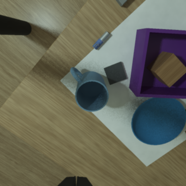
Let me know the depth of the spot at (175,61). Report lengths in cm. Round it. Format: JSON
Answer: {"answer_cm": 38}
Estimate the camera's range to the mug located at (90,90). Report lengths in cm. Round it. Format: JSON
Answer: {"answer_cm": 46}
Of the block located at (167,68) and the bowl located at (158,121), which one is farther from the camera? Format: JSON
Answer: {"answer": "bowl"}
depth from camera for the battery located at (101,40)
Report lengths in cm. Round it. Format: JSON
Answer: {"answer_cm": 41}
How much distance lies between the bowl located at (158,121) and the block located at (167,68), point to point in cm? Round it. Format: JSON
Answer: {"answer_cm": 18}
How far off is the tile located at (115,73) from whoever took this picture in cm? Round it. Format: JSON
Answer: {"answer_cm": 44}
